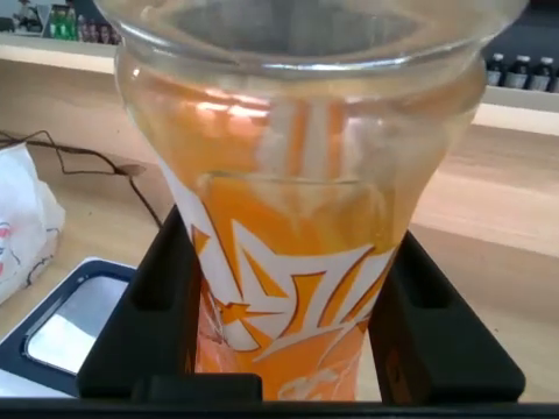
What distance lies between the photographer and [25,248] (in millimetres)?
313

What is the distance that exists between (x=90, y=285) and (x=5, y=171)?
8.82 inches

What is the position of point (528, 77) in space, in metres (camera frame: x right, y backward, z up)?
(0.933, -1.501, 0.499)

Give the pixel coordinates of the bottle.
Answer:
(297, 233)

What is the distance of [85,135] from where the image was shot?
1.980 ft

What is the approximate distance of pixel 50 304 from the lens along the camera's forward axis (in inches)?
8.04

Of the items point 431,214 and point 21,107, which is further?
point 21,107

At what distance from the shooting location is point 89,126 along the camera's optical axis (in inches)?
23.30

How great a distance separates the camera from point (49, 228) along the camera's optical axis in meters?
0.354

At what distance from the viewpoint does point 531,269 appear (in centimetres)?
40.1

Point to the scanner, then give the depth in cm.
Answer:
(54, 342), 18.7 cm

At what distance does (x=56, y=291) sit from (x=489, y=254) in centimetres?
40.8

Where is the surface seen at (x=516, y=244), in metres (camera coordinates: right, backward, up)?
(0.259, -0.437, -0.039)

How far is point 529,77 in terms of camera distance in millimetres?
1500

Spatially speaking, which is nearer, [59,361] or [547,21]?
[59,361]

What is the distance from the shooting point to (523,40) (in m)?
1.603

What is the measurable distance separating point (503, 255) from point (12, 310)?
18.47 inches

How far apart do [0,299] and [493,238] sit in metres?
0.483

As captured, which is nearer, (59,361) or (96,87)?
(59,361)
